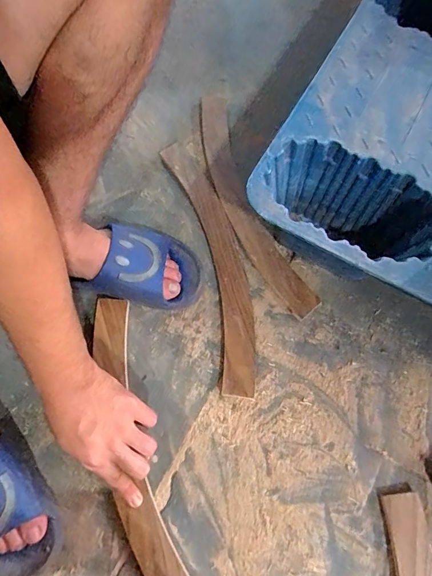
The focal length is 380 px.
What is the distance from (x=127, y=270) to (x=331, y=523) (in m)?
0.423

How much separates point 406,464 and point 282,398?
180 millimetres

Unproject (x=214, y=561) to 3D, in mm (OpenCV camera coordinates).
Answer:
(-2, 335, 470)

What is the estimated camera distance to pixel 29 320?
0.343m

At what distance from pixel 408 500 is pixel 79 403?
42.6 cm

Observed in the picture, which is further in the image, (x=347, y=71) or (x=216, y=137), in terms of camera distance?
(x=216, y=137)

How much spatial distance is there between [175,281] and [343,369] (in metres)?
0.276

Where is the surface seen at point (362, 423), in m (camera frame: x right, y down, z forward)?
(0.200, 0.186, 0.527)

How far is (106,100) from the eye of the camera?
1.166ft

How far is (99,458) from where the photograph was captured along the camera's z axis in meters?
0.433

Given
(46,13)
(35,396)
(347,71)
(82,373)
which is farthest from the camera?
(347,71)

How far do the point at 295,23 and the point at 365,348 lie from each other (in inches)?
27.58

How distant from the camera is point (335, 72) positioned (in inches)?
23.30

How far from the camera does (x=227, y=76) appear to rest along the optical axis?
78.5 centimetres

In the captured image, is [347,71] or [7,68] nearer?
[7,68]

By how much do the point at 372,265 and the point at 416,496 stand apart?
0.985 feet

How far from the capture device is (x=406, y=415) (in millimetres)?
534

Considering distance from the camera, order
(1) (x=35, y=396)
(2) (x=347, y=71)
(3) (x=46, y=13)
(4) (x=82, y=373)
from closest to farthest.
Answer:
(3) (x=46, y=13), (4) (x=82, y=373), (1) (x=35, y=396), (2) (x=347, y=71)

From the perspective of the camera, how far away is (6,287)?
313mm

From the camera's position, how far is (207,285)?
1.962 ft

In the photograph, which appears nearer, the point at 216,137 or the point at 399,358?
the point at 399,358

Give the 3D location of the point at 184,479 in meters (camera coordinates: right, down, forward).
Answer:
(-0.041, 0.249, 0.500)

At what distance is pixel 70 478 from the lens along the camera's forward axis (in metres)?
0.501
